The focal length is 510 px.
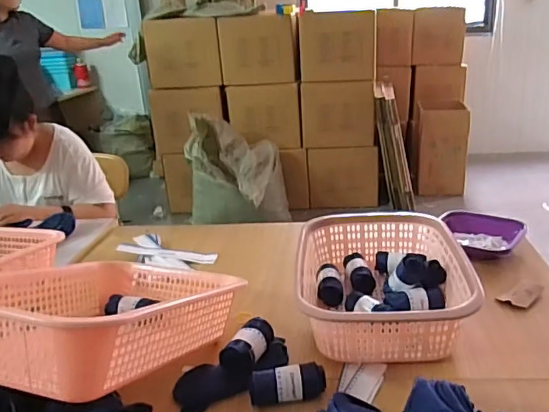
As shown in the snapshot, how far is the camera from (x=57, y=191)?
5.134 ft

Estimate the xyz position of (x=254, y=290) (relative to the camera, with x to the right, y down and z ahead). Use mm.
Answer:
(-37, 164, 994)

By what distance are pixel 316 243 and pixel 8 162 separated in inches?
39.61

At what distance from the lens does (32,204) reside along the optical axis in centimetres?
156.5

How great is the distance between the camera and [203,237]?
127.2 centimetres

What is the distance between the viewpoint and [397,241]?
100.7 cm

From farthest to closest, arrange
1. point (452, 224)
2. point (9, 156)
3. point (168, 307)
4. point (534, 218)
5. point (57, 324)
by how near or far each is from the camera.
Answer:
point (534, 218), point (9, 156), point (452, 224), point (168, 307), point (57, 324)

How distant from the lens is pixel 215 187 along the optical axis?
2923 millimetres

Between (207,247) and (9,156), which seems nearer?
(207,247)

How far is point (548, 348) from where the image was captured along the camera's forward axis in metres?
0.746

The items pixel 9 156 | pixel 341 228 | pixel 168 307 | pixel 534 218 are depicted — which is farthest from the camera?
pixel 534 218

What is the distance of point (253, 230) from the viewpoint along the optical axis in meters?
1.306

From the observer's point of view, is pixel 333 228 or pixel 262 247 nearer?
pixel 333 228

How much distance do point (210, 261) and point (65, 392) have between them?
0.580 meters

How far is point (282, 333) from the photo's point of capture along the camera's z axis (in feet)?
2.791

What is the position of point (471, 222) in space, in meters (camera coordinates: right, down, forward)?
(0.439, 0.038, 1.113)

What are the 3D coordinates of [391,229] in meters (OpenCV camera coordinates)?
(0.235, 0.047, 1.013)

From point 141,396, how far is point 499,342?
1.770ft

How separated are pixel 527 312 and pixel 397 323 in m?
0.288

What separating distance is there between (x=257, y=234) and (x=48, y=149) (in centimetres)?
74.7

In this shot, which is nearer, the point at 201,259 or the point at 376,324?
the point at 376,324

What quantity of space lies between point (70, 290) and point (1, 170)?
0.865 m

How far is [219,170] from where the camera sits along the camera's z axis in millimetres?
2913
